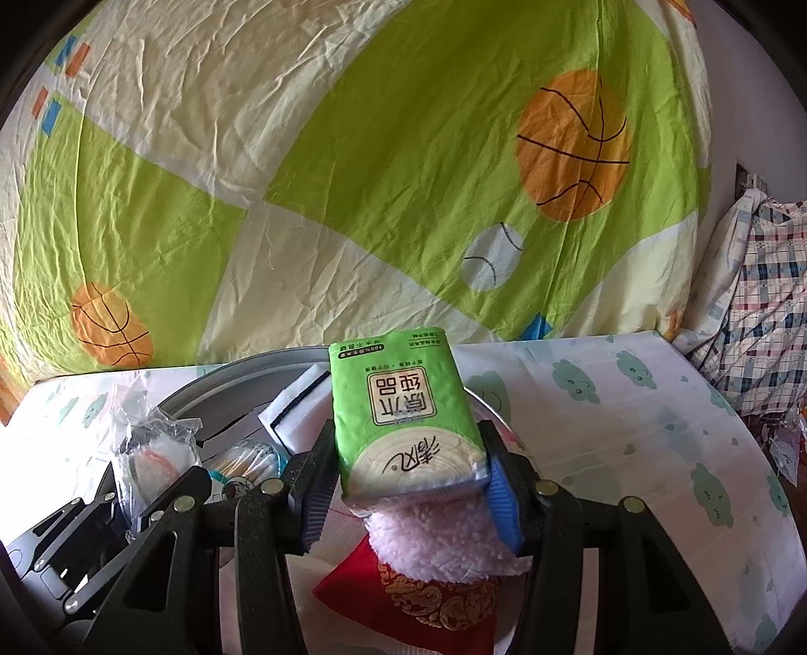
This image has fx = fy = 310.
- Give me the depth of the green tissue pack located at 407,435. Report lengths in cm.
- 10.0 centimeters.
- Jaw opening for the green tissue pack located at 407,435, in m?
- 0.047 meters.
